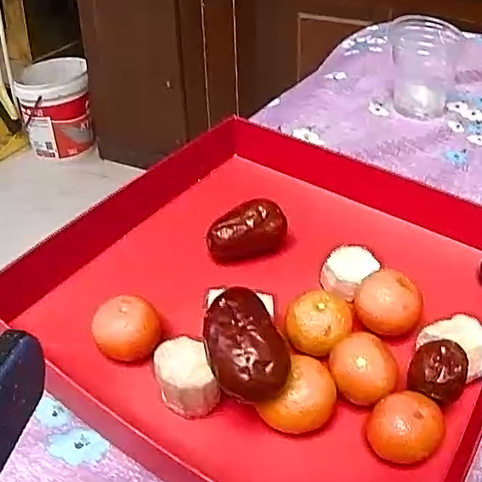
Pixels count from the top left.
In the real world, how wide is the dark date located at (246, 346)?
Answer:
0.030 meters
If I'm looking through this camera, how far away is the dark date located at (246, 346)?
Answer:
0.197 meters
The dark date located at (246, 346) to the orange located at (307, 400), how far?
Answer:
0.038 meters
